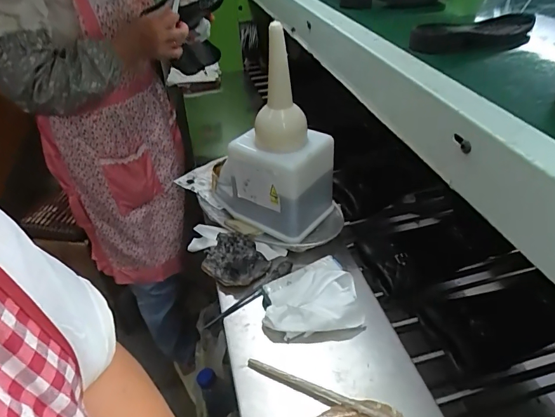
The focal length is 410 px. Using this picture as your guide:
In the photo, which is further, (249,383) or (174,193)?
(174,193)

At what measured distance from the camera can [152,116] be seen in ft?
3.360

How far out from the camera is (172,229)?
115.6 centimetres

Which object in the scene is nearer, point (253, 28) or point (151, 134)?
point (151, 134)

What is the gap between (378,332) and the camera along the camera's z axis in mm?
618

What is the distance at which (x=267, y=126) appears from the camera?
2.363 feet

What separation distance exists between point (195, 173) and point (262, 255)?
278 millimetres

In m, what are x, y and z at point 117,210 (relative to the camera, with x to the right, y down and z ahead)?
(-0.406, 0.006, 1.039)

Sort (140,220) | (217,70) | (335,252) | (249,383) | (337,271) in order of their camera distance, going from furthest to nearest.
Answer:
(217,70) > (140,220) > (335,252) > (337,271) > (249,383)

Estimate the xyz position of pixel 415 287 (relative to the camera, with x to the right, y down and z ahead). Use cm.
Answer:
(22.2, 12.7, 66.0)

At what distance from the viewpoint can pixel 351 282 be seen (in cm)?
63.4

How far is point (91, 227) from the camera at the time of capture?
1.082 meters

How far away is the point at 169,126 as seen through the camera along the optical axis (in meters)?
1.091

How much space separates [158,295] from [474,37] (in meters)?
1.006

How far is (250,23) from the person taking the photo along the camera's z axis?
4.709 feet

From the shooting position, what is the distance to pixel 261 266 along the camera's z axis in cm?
71.2

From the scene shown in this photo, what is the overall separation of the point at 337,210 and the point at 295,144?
17.2 centimetres

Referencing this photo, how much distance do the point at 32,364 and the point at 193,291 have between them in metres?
1.203

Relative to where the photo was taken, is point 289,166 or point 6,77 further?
point 6,77

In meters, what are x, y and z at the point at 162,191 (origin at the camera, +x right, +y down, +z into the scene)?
(-0.311, -0.045, 1.108)

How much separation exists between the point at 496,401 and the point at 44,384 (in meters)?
0.809

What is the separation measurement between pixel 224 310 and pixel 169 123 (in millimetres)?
621

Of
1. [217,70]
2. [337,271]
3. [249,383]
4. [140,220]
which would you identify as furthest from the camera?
[217,70]
